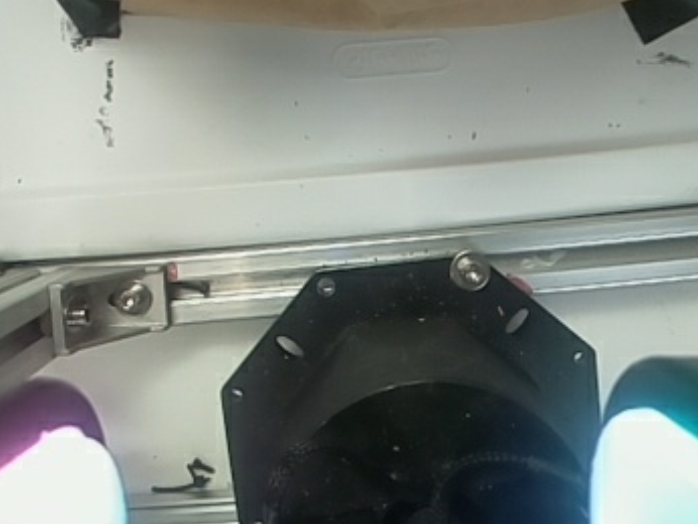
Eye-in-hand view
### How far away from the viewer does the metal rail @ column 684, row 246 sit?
29.1 cm.

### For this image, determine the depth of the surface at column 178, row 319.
31.5 cm.

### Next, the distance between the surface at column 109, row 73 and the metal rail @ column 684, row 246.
26.9 cm.

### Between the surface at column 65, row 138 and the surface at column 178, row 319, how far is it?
10.0 cm.

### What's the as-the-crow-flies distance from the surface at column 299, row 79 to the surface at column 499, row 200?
10.2 cm.

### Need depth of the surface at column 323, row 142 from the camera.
29.2 cm.

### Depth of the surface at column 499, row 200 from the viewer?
28.8 cm.

